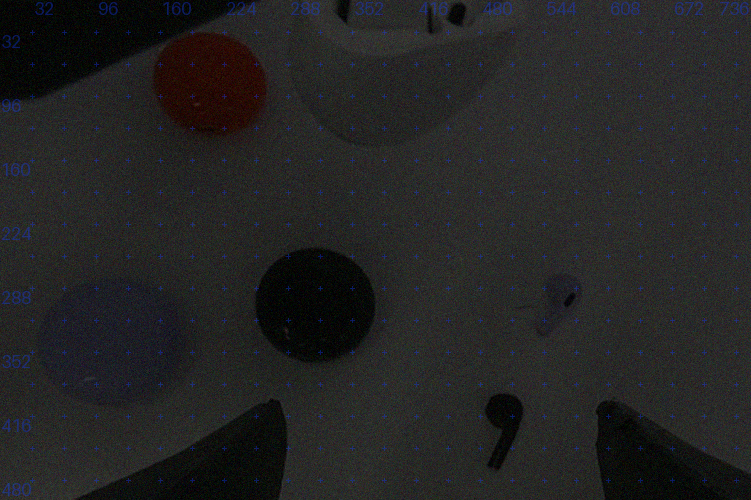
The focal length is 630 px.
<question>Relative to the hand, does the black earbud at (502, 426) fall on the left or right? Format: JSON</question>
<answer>{"estimate": "right"}</answer>
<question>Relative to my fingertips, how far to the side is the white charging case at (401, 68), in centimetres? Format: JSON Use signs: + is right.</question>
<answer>{"right_cm": -0.6}</answer>
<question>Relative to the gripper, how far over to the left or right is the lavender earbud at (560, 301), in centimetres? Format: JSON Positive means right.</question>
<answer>{"right_cm": 5.4}</answer>
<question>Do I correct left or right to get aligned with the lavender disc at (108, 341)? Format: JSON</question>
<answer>{"estimate": "left"}</answer>
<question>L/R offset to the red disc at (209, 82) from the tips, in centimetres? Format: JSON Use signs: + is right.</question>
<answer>{"right_cm": -10.3}</answer>
